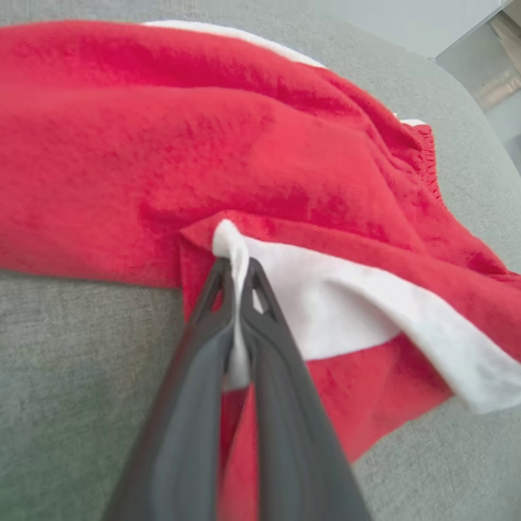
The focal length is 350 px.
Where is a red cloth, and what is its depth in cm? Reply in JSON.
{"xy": [50, 150], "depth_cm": 8.4}
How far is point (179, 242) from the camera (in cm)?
11.4
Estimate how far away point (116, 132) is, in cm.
9.2
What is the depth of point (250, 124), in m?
0.109
